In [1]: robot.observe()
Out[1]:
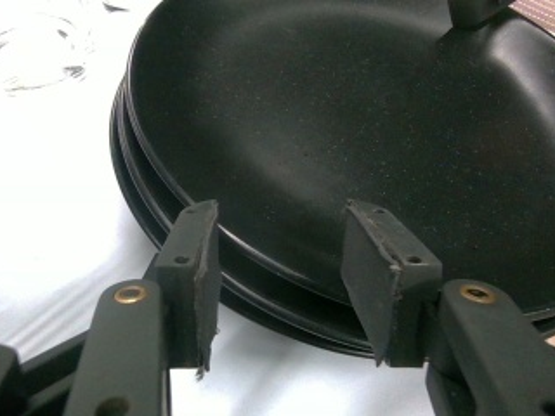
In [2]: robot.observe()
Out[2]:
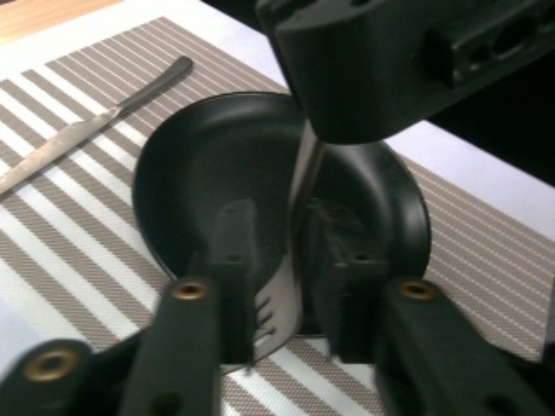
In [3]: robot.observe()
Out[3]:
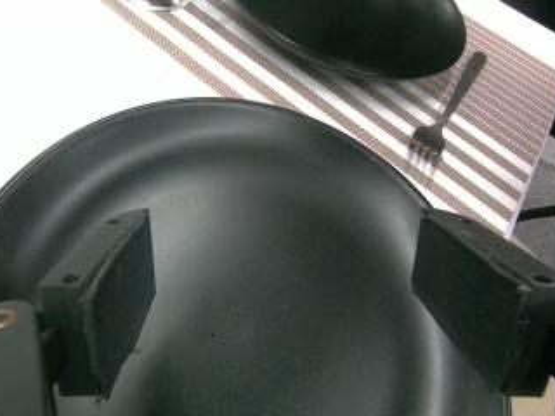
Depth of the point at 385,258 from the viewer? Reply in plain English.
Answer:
188 millimeters, roughly.
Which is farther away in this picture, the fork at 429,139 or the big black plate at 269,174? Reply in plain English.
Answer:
The fork is further away.
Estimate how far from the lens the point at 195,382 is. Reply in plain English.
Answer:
I'd say 140 millimeters.
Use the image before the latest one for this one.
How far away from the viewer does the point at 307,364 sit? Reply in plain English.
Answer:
Roughly 223 millimeters from the viewpoint.
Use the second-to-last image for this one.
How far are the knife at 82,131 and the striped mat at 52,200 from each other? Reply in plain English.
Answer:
Somewhere around 67 millimeters.
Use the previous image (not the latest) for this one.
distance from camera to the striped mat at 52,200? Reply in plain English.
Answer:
Approximately 244 millimeters.
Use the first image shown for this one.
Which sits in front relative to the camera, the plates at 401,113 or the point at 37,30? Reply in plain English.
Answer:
Going with the plates at 401,113.
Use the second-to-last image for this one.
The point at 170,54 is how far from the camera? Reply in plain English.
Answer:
373 millimeters or so.
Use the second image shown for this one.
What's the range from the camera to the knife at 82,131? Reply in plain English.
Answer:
It's roughly 283 millimeters from the lens.
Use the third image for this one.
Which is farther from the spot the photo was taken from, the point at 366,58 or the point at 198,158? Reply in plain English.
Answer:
The point at 366,58 is further.
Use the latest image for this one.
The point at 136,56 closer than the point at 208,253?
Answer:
No
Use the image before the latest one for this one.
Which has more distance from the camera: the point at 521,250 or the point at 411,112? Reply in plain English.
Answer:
The point at 521,250, I'd say.
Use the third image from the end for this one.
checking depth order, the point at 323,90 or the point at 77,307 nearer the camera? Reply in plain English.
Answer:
That would be the point at 77,307.
